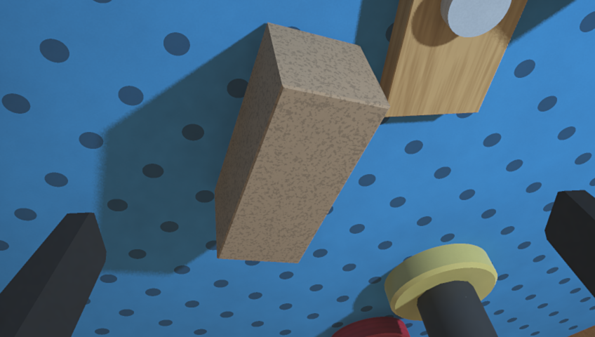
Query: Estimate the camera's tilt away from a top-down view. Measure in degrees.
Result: 46
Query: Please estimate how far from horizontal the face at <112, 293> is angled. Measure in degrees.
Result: 0
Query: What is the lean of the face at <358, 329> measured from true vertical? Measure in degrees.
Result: 4
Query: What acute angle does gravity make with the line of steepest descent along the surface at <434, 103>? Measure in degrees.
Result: 90
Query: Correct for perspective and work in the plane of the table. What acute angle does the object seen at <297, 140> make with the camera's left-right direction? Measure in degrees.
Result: 70
